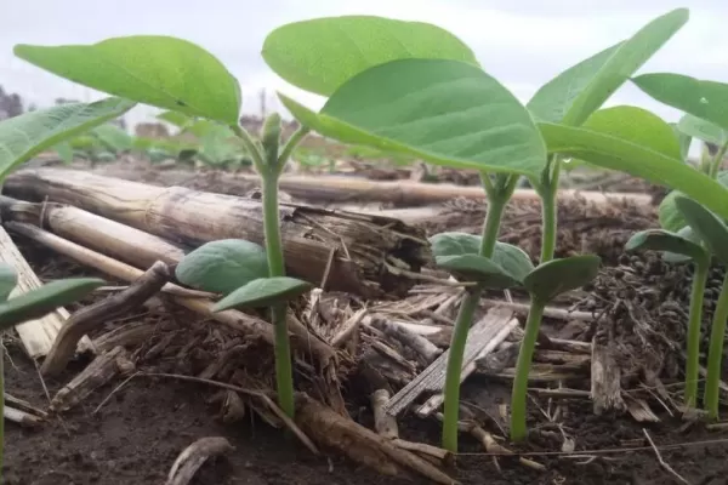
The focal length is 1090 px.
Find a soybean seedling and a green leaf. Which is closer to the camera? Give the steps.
Soybean seedling: at (211, 104), depth ≈ 19.4 cm
Green leaf: at (431, 115), depth ≈ 17.0 cm
Compare the depths: 17.0 < 19.4
Closer: green leaf
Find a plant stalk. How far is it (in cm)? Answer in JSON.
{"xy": [466, 321], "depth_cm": 22.1}
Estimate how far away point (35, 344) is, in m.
0.27
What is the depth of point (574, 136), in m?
0.18
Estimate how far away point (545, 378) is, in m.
0.28
